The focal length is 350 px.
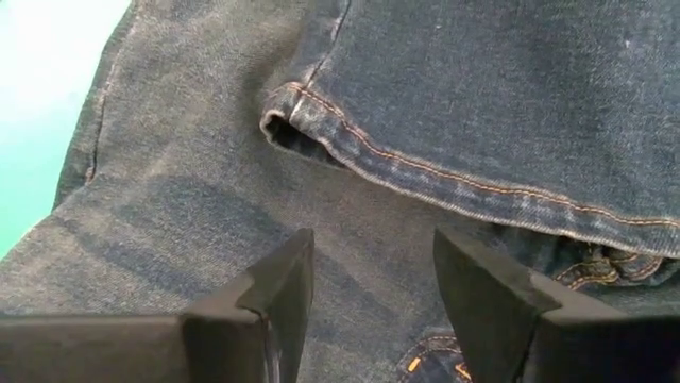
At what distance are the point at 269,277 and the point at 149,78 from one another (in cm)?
15.5

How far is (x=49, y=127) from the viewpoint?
0.179 m

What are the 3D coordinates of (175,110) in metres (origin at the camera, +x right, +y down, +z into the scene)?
(-0.084, -0.042, 0.176)

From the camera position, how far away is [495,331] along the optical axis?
2.79 inches

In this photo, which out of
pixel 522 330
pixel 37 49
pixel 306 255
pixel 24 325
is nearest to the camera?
pixel 24 325

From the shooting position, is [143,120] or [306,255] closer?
[306,255]

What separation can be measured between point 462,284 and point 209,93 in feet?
0.497

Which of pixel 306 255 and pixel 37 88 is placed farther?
pixel 37 88

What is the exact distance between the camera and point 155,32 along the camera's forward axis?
0.178 meters

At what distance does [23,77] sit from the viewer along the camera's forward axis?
17.7cm

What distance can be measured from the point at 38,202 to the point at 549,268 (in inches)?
10.38

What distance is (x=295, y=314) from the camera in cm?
8.0

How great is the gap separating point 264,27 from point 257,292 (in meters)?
0.157

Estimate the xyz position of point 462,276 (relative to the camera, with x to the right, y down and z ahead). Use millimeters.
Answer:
(31, 21, 85)

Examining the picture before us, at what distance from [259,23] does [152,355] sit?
0.591 feet

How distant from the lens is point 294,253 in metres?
0.084

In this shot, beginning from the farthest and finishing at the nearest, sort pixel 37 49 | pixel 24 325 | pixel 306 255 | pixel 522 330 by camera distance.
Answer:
pixel 37 49 → pixel 306 255 → pixel 522 330 → pixel 24 325

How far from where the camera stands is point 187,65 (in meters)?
0.176

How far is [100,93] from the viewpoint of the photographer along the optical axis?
177 millimetres

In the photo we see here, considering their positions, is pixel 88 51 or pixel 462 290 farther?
pixel 88 51

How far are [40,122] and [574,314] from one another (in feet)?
0.779

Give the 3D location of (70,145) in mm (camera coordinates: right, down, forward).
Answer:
(-139, -25, 176)

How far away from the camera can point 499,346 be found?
0.070 meters
